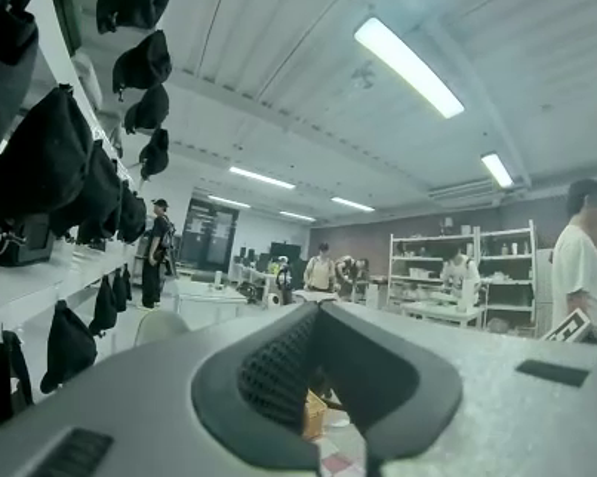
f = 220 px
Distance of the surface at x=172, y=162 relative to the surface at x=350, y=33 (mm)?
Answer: Around 3889 mm.
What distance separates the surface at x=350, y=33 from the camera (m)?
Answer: Depth: 1.221 m.
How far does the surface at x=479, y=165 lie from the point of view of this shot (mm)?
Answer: Close to 2781 mm.
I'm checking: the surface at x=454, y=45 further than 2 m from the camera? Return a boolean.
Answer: false
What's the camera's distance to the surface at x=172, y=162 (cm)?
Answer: Roughly 386.5 cm from the viewpoint.
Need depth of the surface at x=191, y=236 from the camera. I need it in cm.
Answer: Maybe 430.9 cm.
